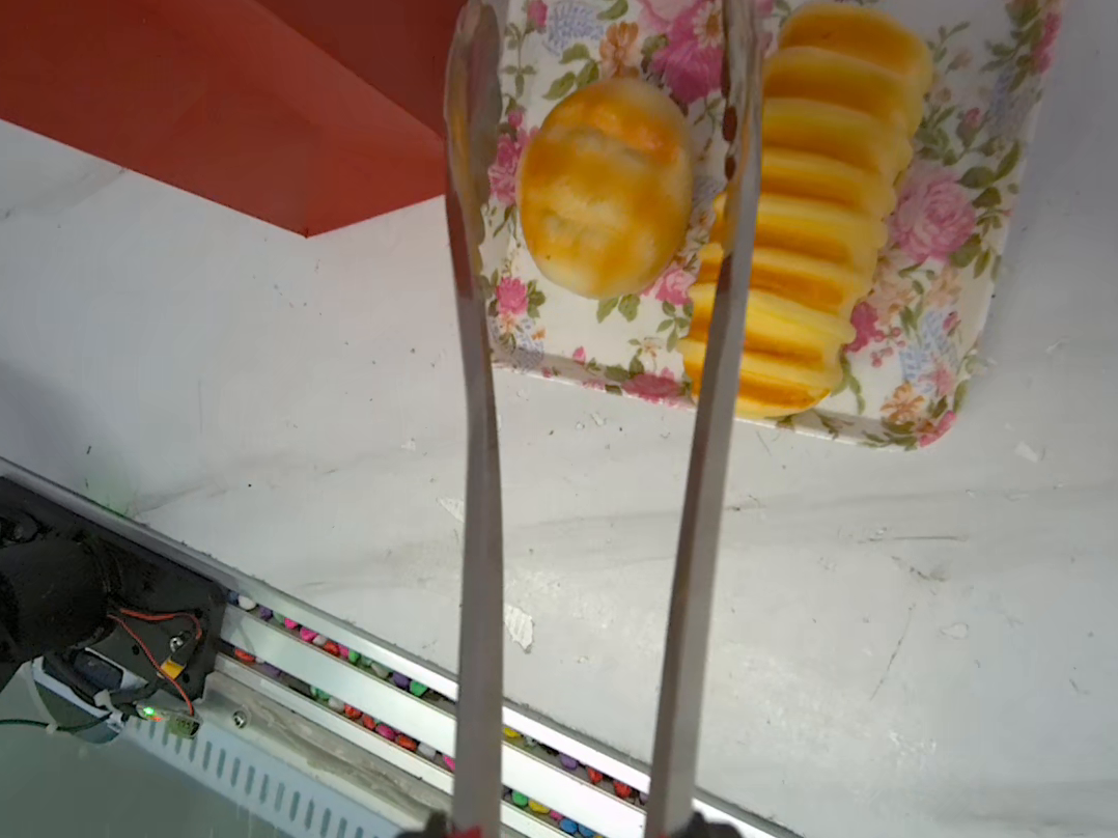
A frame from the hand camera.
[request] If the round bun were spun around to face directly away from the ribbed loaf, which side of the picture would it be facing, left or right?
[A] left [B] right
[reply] A
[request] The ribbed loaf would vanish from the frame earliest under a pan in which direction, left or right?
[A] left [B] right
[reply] A
